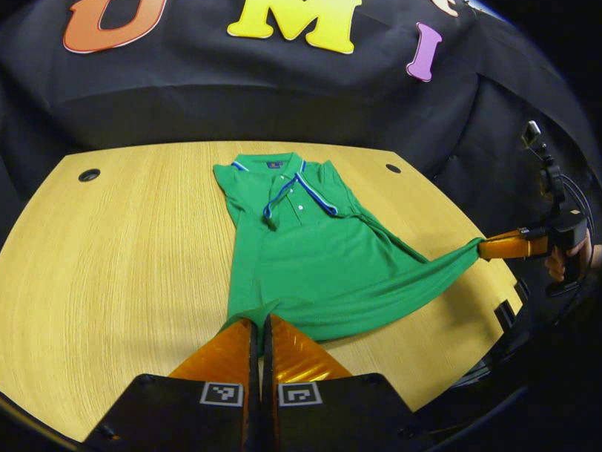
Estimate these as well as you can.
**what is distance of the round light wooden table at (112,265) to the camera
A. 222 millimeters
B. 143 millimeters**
A. 222 millimeters

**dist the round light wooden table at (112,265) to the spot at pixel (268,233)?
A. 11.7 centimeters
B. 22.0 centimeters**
B. 22.0 centimeters

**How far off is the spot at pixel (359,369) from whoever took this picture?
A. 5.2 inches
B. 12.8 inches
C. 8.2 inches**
C. 8.2 inches

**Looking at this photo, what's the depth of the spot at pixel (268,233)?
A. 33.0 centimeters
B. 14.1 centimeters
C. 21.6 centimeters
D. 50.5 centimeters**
A. 33.0 centimeters

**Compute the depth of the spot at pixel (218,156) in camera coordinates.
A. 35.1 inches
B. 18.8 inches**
B. 18.8 inches

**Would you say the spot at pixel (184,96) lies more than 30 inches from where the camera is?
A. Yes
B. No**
B. No

